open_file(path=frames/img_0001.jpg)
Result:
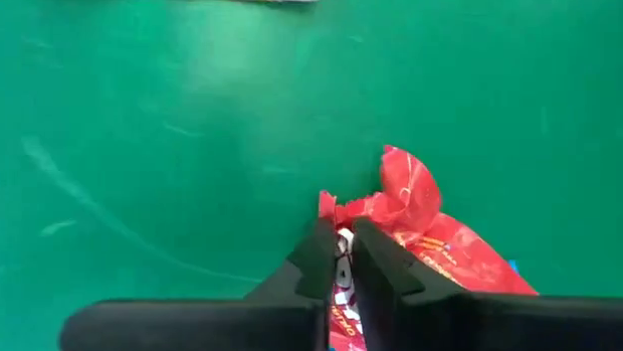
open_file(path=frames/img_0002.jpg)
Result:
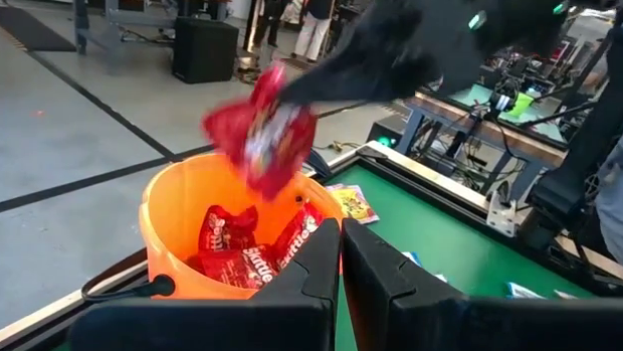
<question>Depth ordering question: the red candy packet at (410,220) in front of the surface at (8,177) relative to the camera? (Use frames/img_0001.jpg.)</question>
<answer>No.</answer>
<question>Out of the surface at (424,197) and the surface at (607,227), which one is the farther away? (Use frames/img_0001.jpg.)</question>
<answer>surface at (607,227)</answer>
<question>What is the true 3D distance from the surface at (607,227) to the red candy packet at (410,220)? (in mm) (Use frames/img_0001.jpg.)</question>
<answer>138</answer>
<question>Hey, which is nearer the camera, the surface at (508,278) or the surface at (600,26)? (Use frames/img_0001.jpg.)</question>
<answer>surface at (508,278)</answer>
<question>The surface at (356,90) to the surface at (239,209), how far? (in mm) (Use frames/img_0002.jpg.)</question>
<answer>206</answer>
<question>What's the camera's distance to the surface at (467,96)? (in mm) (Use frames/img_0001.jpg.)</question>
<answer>135</answer>
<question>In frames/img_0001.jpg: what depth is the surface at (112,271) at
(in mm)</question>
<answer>96</answer>
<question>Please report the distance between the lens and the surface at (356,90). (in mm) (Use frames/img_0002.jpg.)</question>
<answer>221</answer>
